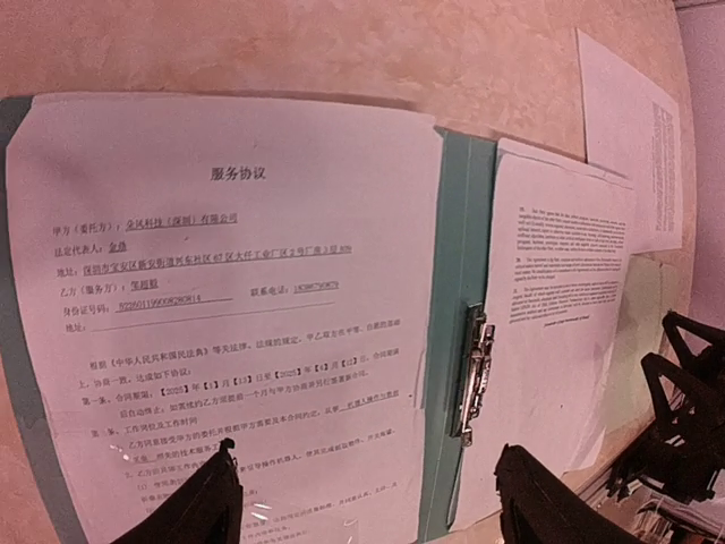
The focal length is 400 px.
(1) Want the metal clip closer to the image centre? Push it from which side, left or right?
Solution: Right
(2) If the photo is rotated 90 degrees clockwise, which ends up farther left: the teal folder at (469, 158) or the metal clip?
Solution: The metal clip
